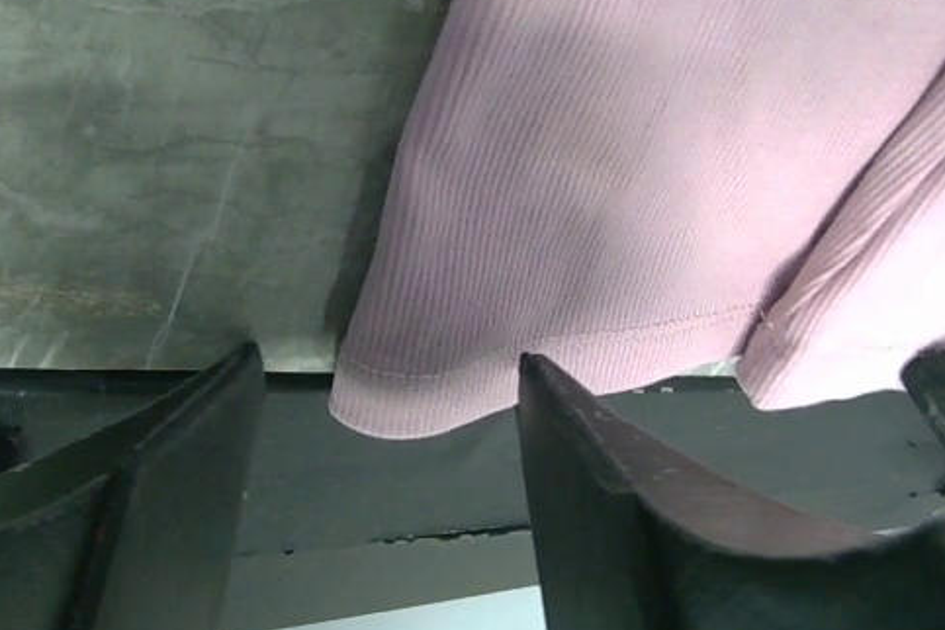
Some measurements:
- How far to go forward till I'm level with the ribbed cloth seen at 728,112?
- Depth-wise, along the approach, the ribbed cloth seen at 728,112 lies in front of the fingers by 2.8 centimeters.
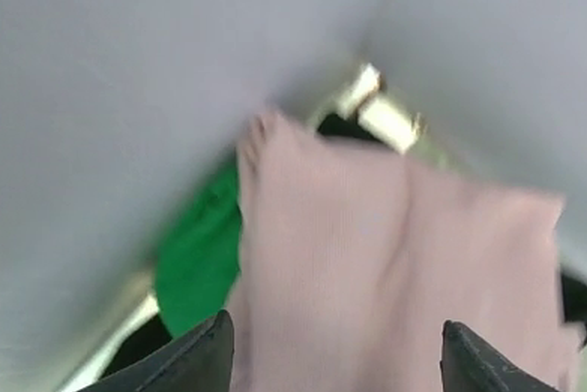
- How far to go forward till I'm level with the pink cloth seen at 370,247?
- Depth-wise, along the approach, the pink cloth seen at 370,247 lies in front of the fingers by 9.9 centimeters.
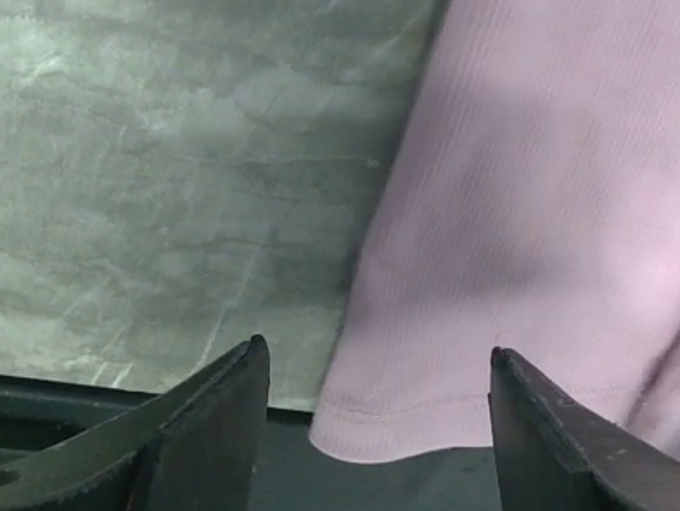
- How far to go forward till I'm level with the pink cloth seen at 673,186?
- Depth-wise, along the approach, the pink cloth seen at 673,186 lies in front of the fingers by 4.8 centimeters.
